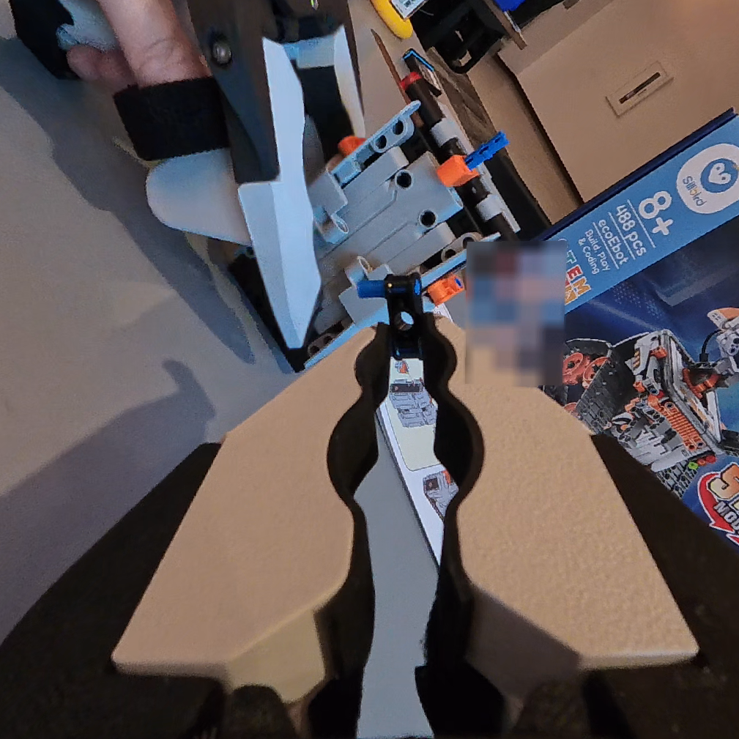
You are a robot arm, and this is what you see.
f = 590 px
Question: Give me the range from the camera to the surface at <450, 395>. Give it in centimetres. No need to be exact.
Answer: 10 cm or so.

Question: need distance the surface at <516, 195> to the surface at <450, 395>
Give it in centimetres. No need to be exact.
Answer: approx 53 cm

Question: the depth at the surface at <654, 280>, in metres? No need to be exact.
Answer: Estimated at 0.40 m.

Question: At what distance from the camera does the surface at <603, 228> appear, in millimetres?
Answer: Close to 417 mm.

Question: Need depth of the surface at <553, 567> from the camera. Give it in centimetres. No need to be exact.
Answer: Estimated at 7 cm.

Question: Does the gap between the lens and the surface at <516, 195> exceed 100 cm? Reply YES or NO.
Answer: NO

